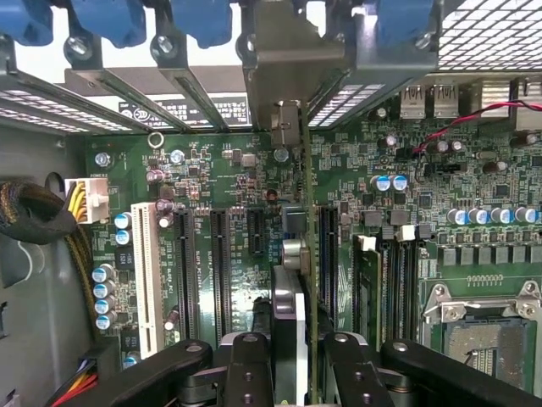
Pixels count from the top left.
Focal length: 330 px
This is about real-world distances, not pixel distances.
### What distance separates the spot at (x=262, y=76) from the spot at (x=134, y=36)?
roughly 0.035 m

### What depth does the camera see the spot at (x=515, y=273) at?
roughly 0.197 m

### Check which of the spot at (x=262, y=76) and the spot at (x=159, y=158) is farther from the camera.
the spot at (x=159, y=158)

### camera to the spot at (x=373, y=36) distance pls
roughly 0.077 m

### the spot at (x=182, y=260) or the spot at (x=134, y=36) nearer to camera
the spot at (x=134, y=36)

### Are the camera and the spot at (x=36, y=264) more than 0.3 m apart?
no

